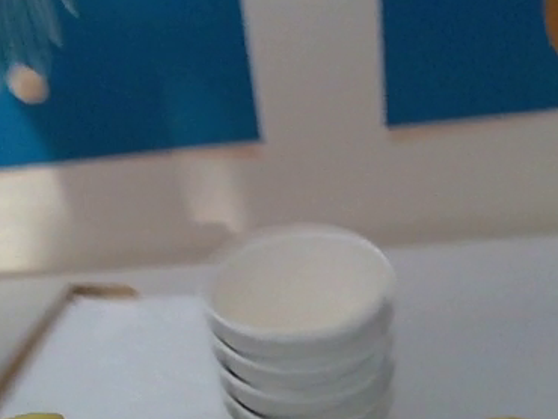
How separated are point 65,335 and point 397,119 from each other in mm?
370

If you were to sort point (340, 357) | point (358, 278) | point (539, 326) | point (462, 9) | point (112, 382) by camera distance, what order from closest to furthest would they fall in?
point (340, 357), point (358, 278), point (112, 382), point (539, 326), point (462, 9)

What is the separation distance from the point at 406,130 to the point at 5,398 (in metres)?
0.433

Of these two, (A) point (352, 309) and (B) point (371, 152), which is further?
(B) point (371, 152)

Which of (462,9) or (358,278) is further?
(462,9)

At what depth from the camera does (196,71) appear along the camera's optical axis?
1.909 ft

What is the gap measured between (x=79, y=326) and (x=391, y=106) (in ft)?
1.174

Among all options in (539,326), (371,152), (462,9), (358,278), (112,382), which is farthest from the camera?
(371,152)

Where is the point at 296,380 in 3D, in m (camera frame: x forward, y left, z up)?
(0.243, -0.007, -0.071)

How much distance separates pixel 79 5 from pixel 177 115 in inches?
5.35

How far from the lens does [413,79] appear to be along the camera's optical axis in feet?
1.894

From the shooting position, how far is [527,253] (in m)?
0.595

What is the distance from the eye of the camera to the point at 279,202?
64.3 centimetres

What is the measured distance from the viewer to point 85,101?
1.967 feet

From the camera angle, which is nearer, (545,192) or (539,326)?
(539,326)

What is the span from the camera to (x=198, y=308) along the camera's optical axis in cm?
50.6

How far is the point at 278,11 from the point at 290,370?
1.307 feet

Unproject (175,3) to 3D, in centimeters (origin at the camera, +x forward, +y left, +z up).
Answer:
(55.4, 9.6, 19.0)

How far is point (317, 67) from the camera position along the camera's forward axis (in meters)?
0.575

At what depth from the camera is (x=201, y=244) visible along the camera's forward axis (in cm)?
67.1

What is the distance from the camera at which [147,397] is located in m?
0.419

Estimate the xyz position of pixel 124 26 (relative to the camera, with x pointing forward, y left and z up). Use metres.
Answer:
(0.564, 0.147, 0.173)

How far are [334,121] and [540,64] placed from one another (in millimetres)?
200
